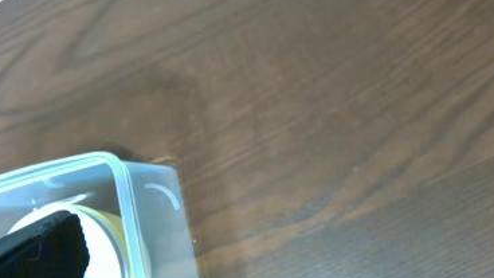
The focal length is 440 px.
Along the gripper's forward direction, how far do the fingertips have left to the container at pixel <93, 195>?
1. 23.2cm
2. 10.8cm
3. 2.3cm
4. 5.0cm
1
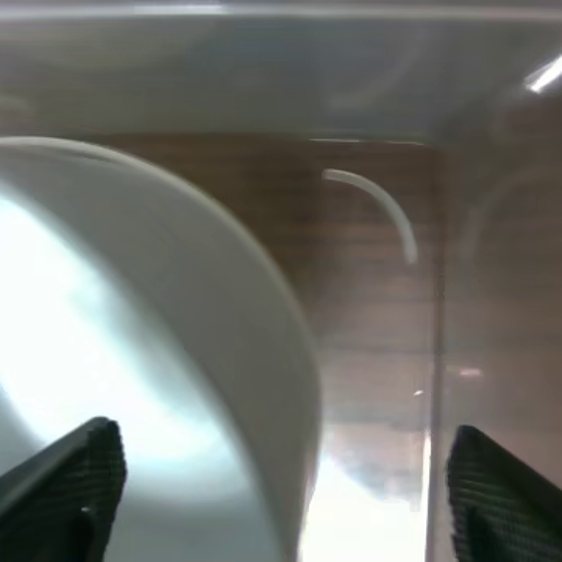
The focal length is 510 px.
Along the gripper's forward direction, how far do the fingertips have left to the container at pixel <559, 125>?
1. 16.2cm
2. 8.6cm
2
